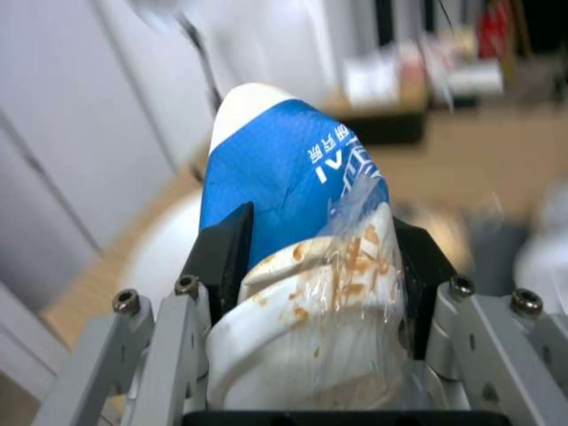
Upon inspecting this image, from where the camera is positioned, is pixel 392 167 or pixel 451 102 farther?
pixel 451 102

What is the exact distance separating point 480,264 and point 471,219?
0.066 meters

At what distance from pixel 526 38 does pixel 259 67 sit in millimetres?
2192

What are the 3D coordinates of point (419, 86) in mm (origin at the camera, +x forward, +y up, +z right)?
(567, 190, 267)

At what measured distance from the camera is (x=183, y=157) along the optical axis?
129.1cm

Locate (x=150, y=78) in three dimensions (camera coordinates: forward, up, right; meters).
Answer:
(1.113, 0.396, -0.522)

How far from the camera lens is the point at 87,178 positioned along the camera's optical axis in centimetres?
107.5

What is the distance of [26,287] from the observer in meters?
1.000

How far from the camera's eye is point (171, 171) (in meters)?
1.325

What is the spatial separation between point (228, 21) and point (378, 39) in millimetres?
405

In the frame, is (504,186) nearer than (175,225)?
Yes

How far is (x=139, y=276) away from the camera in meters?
0.496

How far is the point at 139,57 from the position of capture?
3.539 ft

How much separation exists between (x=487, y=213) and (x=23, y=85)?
1.261 metres

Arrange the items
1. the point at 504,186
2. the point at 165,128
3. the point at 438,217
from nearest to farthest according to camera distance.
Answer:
the point at 438,217 → the point at 504,186 → the point at 165,128

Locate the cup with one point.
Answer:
(295, 195)

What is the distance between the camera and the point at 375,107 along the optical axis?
0.571 m

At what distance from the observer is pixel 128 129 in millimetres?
1158
